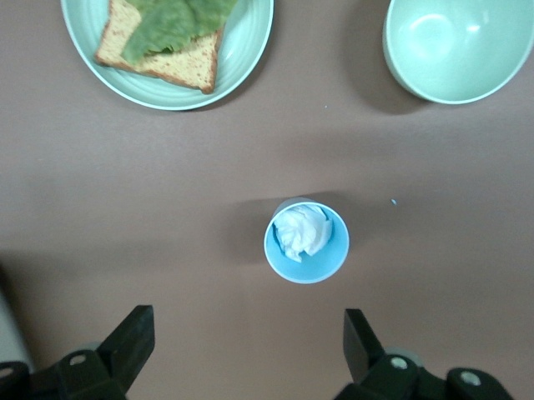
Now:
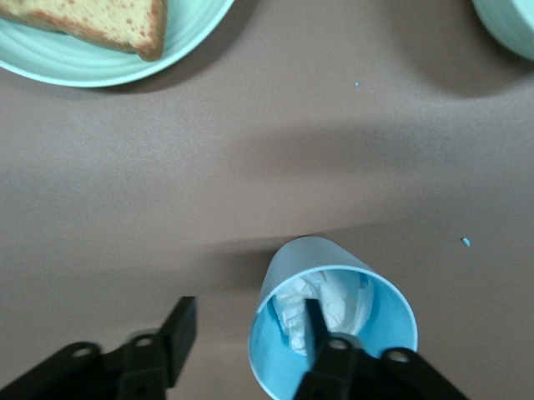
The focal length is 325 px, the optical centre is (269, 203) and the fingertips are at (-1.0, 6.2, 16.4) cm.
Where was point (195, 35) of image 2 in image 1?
[234, 82]
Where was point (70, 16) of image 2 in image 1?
[167, 72]
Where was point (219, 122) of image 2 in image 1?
[245, 129]
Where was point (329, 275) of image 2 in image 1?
[307, 215]
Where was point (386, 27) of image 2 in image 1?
[343, 73]
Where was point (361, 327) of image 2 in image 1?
[325, 245]
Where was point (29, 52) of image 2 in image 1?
[139, 89]
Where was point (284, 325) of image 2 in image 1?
[282, 244]
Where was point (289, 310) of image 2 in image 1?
[285, 235]
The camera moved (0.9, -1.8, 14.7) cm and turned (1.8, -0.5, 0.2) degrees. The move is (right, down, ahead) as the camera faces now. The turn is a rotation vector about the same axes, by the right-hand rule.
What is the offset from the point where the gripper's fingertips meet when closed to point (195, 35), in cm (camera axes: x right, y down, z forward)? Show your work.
Same point in image 1: (234, 82)
Lens distortion: small
Corrected for the turn = (234, 82) rotated by (-1.8, 0.5, -0.2) degrees = (237, 94)
Disparity in y = 94 - 35 = 59 px
Pixels from centre = 94 - 203 = -109 px
Depth = (focal length × move down - pixels from centre × move ahead) / disparity = (325 × (-1.8) - (-109) × 14.7) / 59 = (-585 - (-1602.3)) / 59 = 1017.3 / 59 = 17.2 cm
Right of the camera ≈ -4.0 cm
Down from the camera ≈ -9.0 cm
Offset = (right, down, depth) - fingertips = (-4.0, -9.0, 17.2) - (-1.0, 6.2, 16.4) = (-3.0, -15.2, 0.8) cm
Between the fingers? no
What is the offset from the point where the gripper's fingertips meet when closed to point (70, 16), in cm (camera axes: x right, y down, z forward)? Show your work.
Same point in image 1: (167, 72)
Lens distortion: small
Corrected for the turn = (167, 72) rotated by (-1.8, 0.5, -0.2) degrees = (171, 84)
Disparity in x = 171 - 70 = 101 px
Pixels from centre = 171 - 269 = -98 px
Depth = (focal length × move right - pixels from centre × move ahead) / disparity = (325 × 0.9 - (-98) × 14.7) / 101 = (292.5 - (-1440.6)) / 101 = 1733.1 / 101 = 17.2 cm
Right of the camera ≈ -10.7 cm
Down from the camera ≈ -10.1 cm
Offset = (right, down, depth) - fingertips = (-10.7, -10.1, 17.2) - (-1.0, 6.2, 16.4) = (-9.7, -16.3, 0.8) cm
Between the fingers? no
